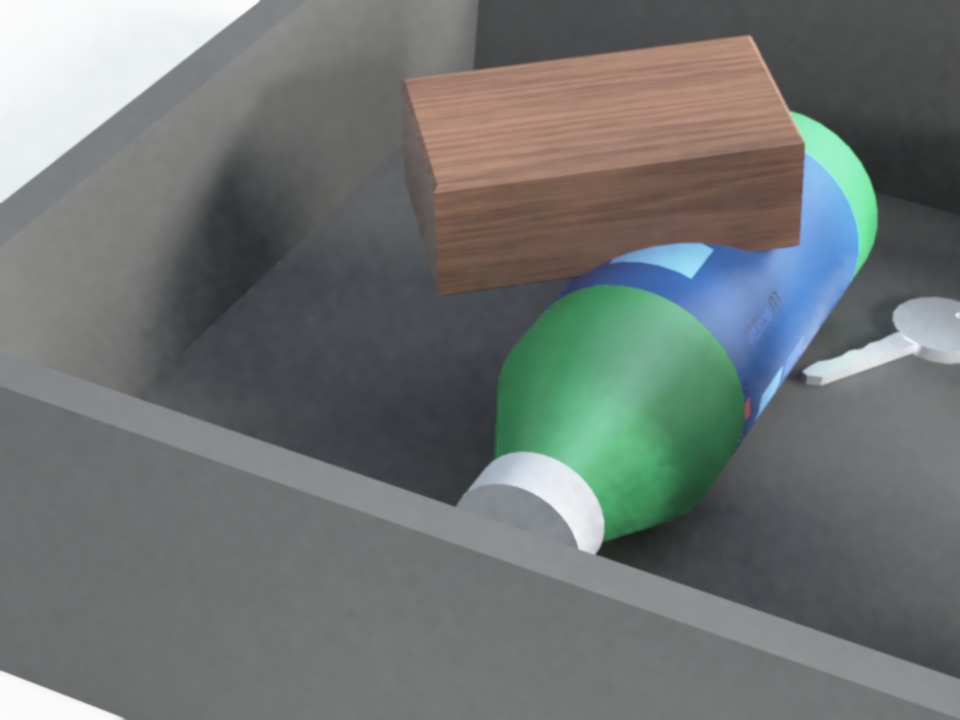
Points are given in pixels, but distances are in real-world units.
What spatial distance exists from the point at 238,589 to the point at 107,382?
0.122 meters

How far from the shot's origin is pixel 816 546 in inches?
24.03

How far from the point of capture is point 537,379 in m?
0.580

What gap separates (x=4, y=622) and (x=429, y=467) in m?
0.118

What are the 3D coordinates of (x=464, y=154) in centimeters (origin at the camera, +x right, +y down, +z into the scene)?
(-0.4, -4.7, 59.9)

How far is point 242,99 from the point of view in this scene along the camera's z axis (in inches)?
25.45

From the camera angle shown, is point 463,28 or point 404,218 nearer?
point 404,218

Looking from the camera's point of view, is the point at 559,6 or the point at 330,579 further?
the point at 559,6

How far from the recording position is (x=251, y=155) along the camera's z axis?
66.1 centimetres

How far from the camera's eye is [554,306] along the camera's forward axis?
1.976ft

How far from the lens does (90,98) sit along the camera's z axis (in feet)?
2.524

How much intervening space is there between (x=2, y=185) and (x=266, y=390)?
0.409 ft

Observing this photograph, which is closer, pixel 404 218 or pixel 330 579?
pixel 330 579

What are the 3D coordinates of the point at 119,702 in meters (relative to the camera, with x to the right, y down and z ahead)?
(-0.075, 0.071, 0.549)

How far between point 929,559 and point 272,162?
0.641ft

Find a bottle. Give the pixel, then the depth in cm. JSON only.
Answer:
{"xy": [665, 366], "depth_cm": 57.8}

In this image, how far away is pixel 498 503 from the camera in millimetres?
555

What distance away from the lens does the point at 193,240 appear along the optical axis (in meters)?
0.645
